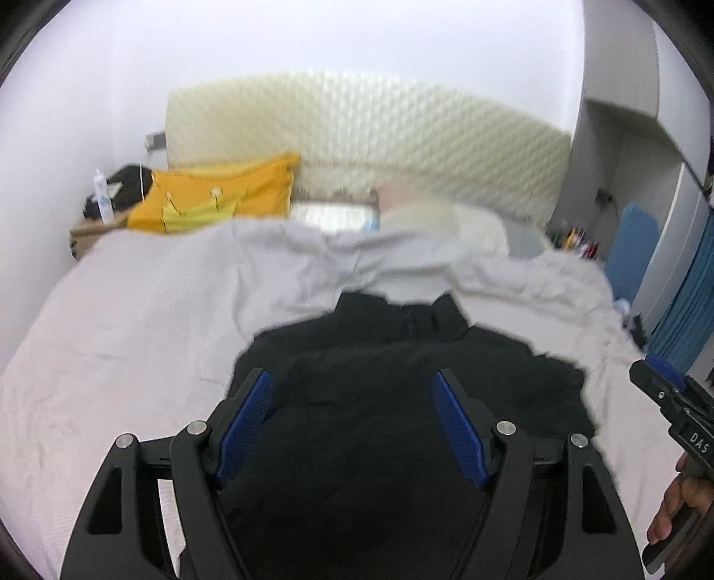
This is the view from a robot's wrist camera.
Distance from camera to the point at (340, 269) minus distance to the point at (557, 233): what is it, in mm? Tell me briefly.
Looks like -469 mm.

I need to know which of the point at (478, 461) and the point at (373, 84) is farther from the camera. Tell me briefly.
I'd go with the point at (373, 84).

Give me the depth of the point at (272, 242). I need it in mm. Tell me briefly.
I'd estimate 559 mm.

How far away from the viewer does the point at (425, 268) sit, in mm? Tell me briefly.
Maybe 577 mm.

